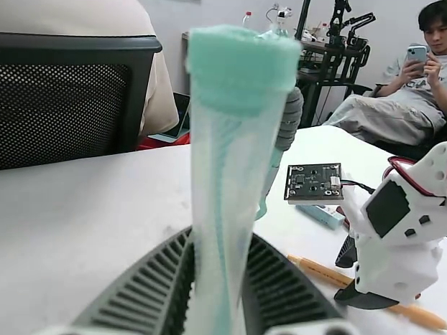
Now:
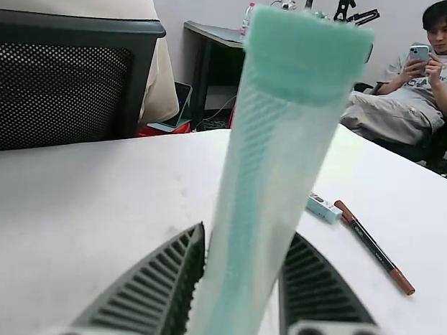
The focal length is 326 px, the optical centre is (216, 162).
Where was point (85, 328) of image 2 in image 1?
on the gripper
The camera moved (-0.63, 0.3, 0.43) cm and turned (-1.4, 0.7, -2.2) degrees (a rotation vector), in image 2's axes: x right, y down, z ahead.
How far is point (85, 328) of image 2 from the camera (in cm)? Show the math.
Match in image 1: it moves with the camera, so can't triangulate
Depth by eye ≈ 8.1 cm
